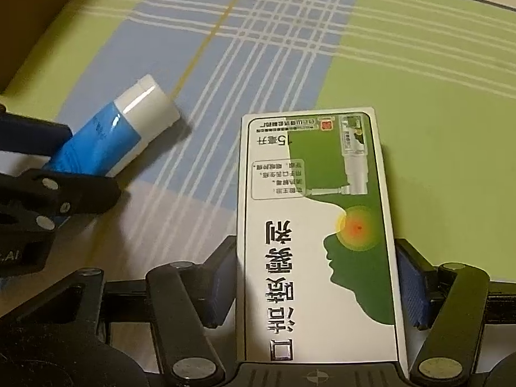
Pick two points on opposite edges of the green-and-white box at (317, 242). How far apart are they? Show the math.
Physical span ≈ 4.9 cm
Edge pixels: (237, 246), (393, 240)
Apparent span = √((393 - 237)² + (246 - 240)²) = 156 px
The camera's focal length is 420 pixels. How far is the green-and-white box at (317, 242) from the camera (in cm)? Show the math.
Depth = focal length × physical span / apparent span = 420 × 4.9 / 156 = 13.2 cm
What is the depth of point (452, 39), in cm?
23.3
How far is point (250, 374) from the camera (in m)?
0.06
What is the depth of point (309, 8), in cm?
25.0
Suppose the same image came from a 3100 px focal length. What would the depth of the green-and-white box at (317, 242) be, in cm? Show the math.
Depth = focal length × physical span / apparent span = 3100 × 4.9 / 156 = 97.4 cm
